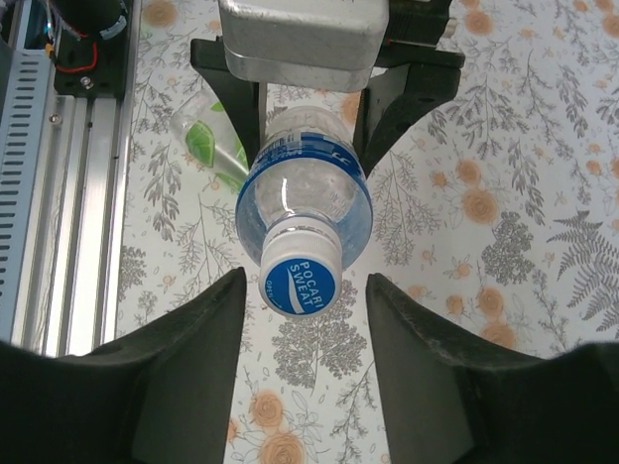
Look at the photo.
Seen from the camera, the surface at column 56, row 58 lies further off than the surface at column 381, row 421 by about 5.8 cm.
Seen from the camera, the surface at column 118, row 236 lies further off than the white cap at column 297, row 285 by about 24.8 cm.
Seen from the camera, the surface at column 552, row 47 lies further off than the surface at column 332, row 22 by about 42.2 cm.
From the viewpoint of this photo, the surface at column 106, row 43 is 42.9 cm away.
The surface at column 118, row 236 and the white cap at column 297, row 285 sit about 30.9 cm from each other.
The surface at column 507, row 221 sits 43.3 cm from the camera.
